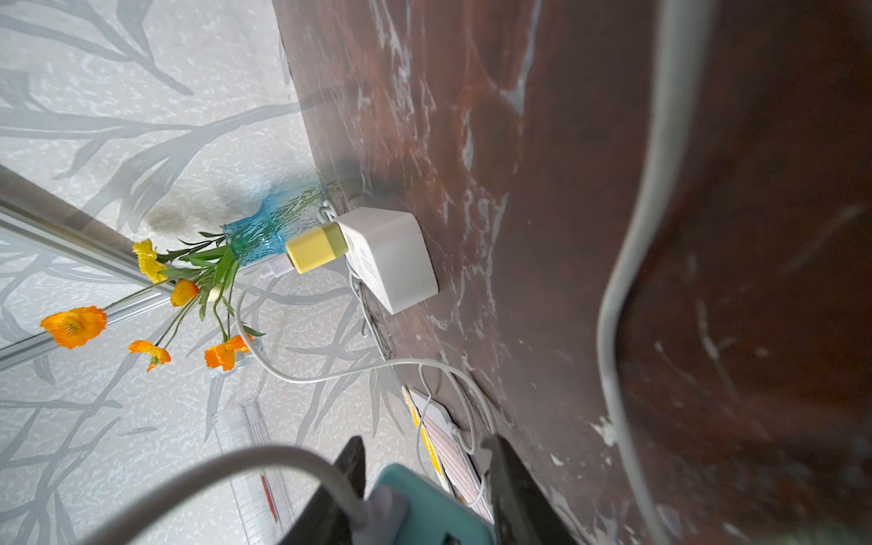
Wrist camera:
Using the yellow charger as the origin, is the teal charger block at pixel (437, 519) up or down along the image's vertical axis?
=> Down.
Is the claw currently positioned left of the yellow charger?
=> No.
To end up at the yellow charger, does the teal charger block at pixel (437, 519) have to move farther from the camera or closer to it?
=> Farther.
